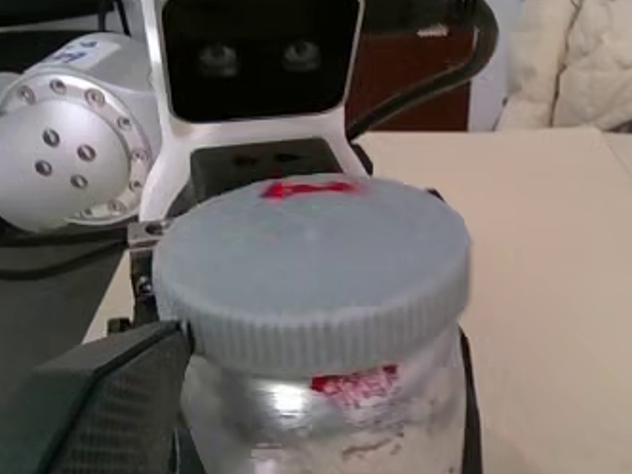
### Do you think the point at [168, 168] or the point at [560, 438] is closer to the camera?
the point at [168, 168]

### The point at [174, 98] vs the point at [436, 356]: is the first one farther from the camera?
yep

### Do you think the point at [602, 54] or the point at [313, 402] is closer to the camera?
the point at [313, 402]

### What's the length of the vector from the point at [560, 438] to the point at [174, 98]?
approx. 26.9 cm

